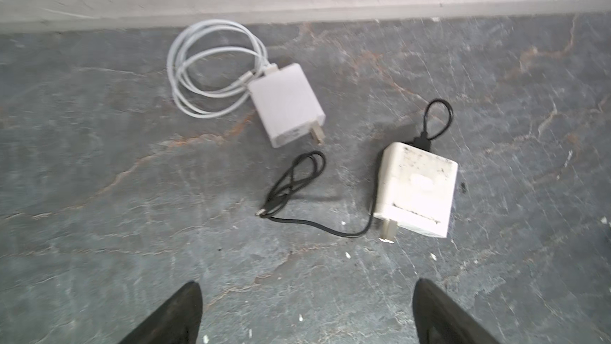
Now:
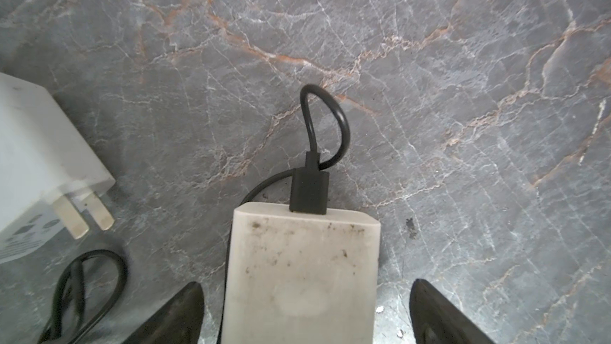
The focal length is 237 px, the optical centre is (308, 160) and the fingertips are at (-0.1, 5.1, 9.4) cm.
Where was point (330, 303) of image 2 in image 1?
[434, 188]
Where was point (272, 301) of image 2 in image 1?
[409, 180]
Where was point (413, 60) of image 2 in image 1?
[471, 107]
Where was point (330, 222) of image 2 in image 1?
[437, 156]
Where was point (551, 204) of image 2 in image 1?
[540, 195]
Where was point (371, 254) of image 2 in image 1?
[453, 173]
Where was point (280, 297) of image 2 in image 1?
[412, 180]
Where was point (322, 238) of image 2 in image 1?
[433, 161]
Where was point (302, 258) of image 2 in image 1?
[424, 167]
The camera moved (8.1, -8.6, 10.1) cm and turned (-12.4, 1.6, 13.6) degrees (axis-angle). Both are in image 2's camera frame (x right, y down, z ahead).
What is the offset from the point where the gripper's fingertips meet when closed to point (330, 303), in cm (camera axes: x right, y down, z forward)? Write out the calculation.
In image 1: (434, 188)
Lens distortion: small
Corrected for the turn = (434, 188) rotated by (12.4, -1.6, -13.6) degrees = (424, 107)
Parallax in y = 107 - 303 = -196 px
Pixels from centre = 107 - 160 = -53 px
Depth = (focal length * move down - pixels from centre * move ahead) / parallax = (237 * (-8.6) - (-53) * 10.1) / (-196) = (-2038.2 - (-535.3)) / (-196) = -1502.9 / (-196) = 7.7 cm
Right of the camera: about 0.7 cm
Down from the camera: about 4.3 cm
From the fingertips = (right, down, depth) - fingertips = (0.7, 4.3, 7.7) - (-0.1, 5.1, 9.4) = (0.8, -0.8, -1.7) cm
Would the fingertips close on that exact spot? maybe
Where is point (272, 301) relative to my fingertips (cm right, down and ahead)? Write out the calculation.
In image 1: (409, 180)
Lens distortion: small
Corrected for the turn = (409, 180) rotated by (12.4, -1.6, -13.6) degrees = (399, 105)
Parallax in y = 105 - 301 = -196 px
Pixels from centre = 105 - 160 = -55 px
Depth = (focal length * move down - pixels from centre * move ahead) / parallax = (237 * (-8.6) - (-55) * 10.1) / (-196) = (-2038.2 - (-555.5)) / (-196) = -1482.7 / (-196) = 7.6 cm
Right of the camera: about -1.1 cm
Down from the camera: about 4.2 cm
From the fingertips = (right, down, depth) - fingertips = (-1.1, 4.2, 7.6) - (-0.1, 5.1, 9.4) = (-1.0, -0.9, -1.8) cm
Would the fingertips close on that exact spot? maybe
